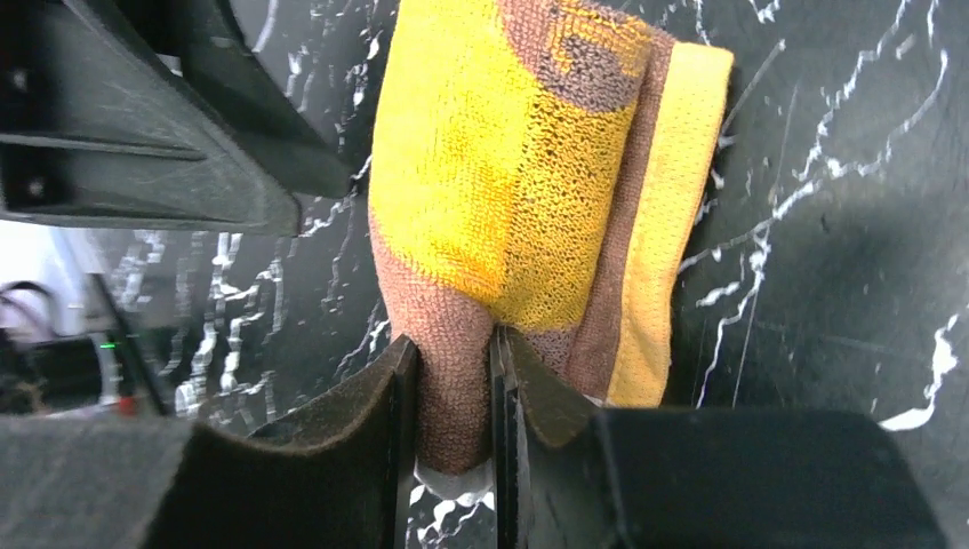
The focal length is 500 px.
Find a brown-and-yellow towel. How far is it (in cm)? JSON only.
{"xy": [550, 113], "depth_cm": 11.7}
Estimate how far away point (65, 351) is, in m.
0.403
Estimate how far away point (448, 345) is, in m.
0.124
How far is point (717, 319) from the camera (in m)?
0.140
